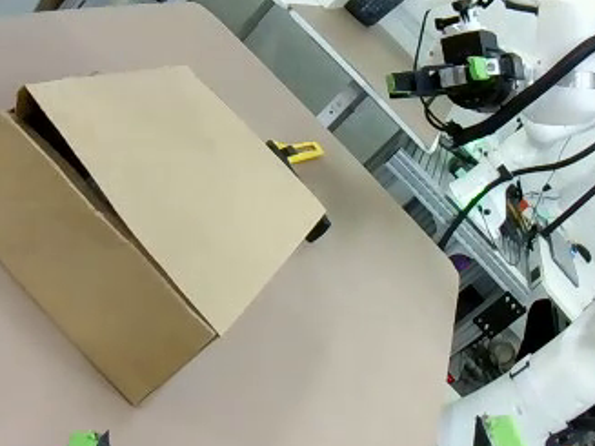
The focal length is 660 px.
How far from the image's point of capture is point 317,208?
561 mm

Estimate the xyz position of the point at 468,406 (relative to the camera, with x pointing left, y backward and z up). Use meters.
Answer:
(-0.246, -0.895, -0.259)

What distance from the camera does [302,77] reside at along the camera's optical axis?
340.6 centimetres

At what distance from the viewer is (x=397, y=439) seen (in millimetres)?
579

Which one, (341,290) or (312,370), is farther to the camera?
(341,290)

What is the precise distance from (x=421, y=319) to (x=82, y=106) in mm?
512

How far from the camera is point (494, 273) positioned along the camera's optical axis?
189.0cm

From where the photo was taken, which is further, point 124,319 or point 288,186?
point 288,186

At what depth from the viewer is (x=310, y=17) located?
6.344 feet

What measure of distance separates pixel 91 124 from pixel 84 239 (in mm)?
88

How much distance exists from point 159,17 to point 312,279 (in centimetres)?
42.7

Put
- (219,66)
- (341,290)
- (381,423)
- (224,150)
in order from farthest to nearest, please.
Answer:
(219,66) → (341,290) → (381,423) → (224,150)

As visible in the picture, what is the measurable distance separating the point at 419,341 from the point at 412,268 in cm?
15.6

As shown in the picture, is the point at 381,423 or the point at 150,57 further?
the point at 150,57

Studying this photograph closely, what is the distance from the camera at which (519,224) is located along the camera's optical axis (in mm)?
2177

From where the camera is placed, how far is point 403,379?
0.662m

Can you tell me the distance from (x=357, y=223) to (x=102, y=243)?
522 millimetres

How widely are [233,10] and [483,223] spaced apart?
1.634m

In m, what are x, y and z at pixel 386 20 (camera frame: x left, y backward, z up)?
(-0.435, -3.047, 0.963)

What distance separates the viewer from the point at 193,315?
0.353 meters

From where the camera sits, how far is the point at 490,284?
2238mm

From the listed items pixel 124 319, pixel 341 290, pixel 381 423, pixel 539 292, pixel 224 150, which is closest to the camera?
pixel 124 319

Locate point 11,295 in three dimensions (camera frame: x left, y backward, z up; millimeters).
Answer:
(175, -377, -45)
